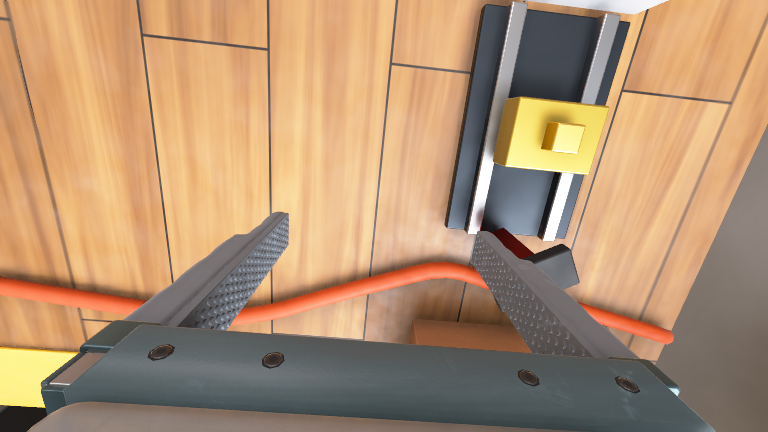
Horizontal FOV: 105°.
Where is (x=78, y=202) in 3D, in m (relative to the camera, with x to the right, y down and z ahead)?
(-0.342, -0.015, 0.334)

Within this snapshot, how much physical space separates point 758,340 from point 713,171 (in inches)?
40.24

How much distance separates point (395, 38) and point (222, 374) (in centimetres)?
31.0

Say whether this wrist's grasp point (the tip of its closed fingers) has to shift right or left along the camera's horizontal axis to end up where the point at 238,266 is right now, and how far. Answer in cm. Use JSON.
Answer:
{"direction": "left", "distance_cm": 6.2}

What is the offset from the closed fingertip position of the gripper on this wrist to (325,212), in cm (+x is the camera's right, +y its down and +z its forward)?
(-6.6, -1.9, 13.4)

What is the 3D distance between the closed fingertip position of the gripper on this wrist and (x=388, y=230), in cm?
14.2

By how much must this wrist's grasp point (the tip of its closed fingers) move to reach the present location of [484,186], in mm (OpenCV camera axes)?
(105, -46, 103)

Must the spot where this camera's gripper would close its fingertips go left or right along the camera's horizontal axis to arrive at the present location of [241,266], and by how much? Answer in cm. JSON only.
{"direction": "left", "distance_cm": 6.1}

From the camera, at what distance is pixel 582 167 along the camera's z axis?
0.888 feet

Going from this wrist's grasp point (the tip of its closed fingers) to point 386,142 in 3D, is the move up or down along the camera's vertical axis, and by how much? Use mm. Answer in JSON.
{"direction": "up", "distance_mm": 94}

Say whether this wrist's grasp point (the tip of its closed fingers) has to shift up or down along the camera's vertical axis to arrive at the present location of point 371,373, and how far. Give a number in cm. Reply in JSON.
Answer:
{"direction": "down", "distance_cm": 1.9}

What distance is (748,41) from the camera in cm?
29.6

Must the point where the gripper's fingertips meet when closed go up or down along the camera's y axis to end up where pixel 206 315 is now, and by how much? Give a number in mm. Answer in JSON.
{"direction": "down", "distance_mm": 20}

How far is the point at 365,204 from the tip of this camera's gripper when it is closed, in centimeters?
13.7

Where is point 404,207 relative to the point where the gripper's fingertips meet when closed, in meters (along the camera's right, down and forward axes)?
(0.024, -0.025, 0.134)

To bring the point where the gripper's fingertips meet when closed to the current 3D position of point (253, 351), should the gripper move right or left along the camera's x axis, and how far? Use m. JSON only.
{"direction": "left", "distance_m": 0.029}

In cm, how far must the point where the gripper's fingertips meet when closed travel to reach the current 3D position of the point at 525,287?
9.8

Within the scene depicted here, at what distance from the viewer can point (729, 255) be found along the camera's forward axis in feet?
3.217

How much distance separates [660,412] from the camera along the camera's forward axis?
0.064 metres

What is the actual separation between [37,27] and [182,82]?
13.5 cm
